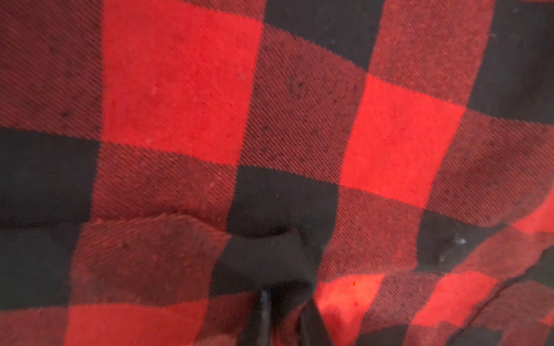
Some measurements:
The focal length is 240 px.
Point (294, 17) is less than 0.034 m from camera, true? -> No
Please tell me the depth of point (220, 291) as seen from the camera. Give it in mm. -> 86 mm
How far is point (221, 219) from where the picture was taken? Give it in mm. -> 80 mm
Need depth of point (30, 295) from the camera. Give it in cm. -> 7.1 cm
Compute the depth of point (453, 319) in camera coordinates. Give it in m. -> 0.118 m
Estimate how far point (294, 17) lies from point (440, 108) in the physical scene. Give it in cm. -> 5.7 cm
